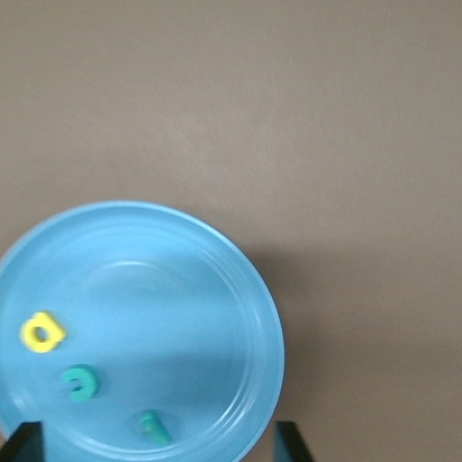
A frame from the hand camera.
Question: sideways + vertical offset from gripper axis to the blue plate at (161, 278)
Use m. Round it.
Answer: Move 0.01 meters to the left and 0.05 meters up.

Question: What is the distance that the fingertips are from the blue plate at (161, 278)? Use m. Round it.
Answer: It's 0.14 meters.

